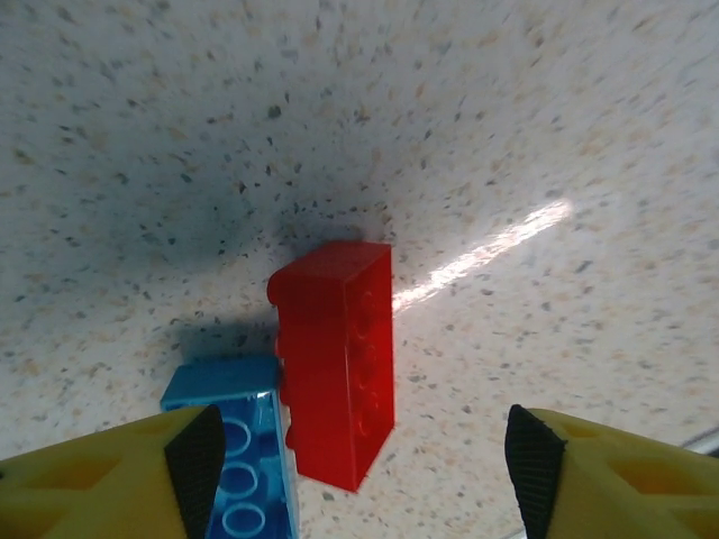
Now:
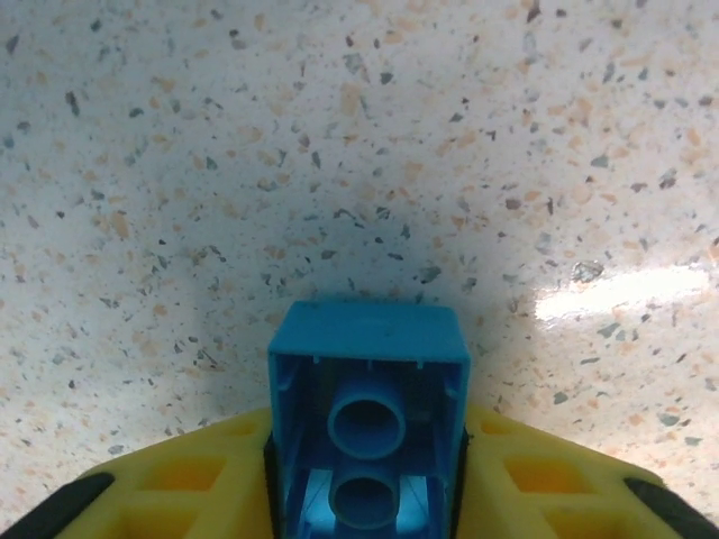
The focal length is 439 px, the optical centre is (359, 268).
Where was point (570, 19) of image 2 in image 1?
[263, 187]
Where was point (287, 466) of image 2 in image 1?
on the gripper
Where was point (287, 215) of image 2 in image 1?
[140, 331]
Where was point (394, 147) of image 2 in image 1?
[191, 276]
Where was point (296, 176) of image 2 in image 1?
[138, 308]
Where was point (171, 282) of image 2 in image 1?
[79, 392]
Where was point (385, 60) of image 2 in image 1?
[167, 232]
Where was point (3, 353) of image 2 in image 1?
out of view
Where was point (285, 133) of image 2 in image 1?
[122, 285]
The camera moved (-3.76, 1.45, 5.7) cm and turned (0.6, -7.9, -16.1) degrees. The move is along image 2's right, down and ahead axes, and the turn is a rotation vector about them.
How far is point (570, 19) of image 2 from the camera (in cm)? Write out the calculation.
Match in image 1: (263, 187)
Lens distortion: small
With the camera's turn undone = (263, 187) rotated by (-0.6, 7.9, 16.1) degrees = (349, 178)
Parallax in x = 349 - 570 = -221 px
Pixels from centre = 349 - 359 = -10 px
Depth = (focal length × move right - pixels from centre × move ahead) / parallax = (439 × (-3.76) - (-10) × 5.7) / (-221) = (-1650.64 - (-57)) / (-221) = -1593.64 / (-221) = 7.2 cm
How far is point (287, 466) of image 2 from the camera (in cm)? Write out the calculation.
Match in image 1: it moves with the camera, so can't triangulate
Depth by eye ≈ 7.8 cm
